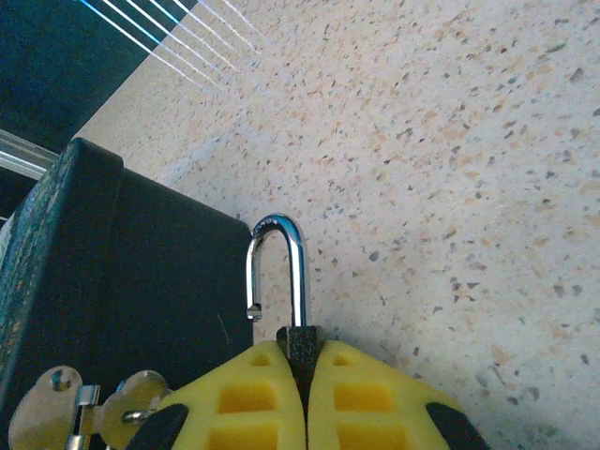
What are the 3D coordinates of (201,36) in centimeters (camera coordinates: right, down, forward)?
(-8.5, -16.4, 30.9)

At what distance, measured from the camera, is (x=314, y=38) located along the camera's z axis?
0.186 meters

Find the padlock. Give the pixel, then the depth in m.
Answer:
[303, 339], 0.085 m

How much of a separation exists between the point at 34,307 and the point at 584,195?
13.3 centimetres

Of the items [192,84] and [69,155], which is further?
[192,84]

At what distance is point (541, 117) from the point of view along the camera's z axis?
0.097 m

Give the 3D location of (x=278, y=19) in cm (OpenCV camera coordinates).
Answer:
(-1.4, -12.7, 22.1)

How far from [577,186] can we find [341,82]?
4.02 inches

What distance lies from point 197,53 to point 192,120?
0.083 metres

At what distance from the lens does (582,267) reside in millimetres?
79

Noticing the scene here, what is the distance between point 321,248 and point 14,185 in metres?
0.634

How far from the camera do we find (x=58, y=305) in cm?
9.2

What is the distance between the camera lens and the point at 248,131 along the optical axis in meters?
0.197

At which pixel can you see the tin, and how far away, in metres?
(112, 281), 0.105 metres

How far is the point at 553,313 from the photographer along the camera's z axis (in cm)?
8.0

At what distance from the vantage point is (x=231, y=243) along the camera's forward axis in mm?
149

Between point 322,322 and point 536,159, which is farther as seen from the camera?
point 322,322

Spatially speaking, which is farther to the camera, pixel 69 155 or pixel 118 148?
pixel 118 148

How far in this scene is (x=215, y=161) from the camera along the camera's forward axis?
0.211 m
